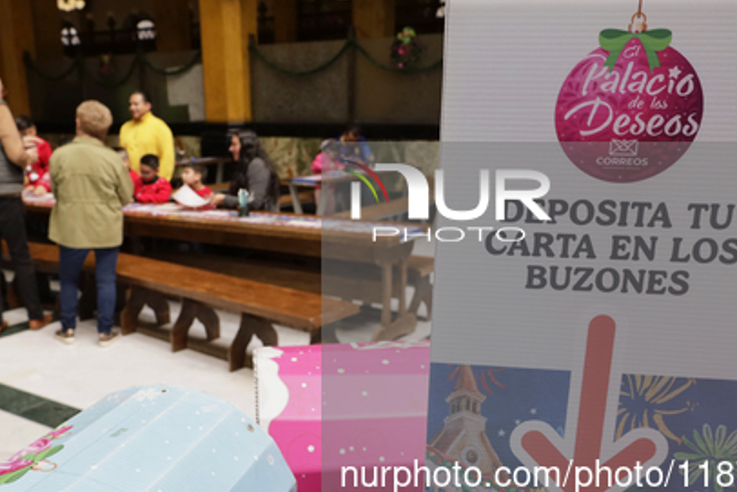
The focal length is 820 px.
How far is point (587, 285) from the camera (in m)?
1.763
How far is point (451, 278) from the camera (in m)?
1.779
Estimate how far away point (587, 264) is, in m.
1.758
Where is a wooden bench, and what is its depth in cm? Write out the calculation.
Pixel: (207, 302)
Edges: (37, 265), (356, 313)
Apparent span = sqrt((356 - 37)**2 + (313 - 265)**2) = 323 px
True span ~ 198.1 cm
Depth = focal length * true span / apparent span = 820 * 198.1 / 323 = 502.9 cm
